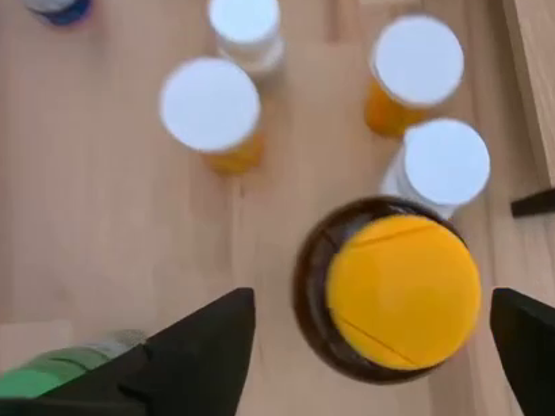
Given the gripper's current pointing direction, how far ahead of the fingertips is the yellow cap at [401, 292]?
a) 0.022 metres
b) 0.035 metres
a) 0.022 metres
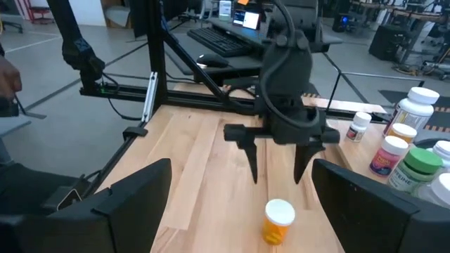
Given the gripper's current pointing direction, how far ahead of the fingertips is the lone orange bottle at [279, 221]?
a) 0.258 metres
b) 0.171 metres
b) 0.171 metres
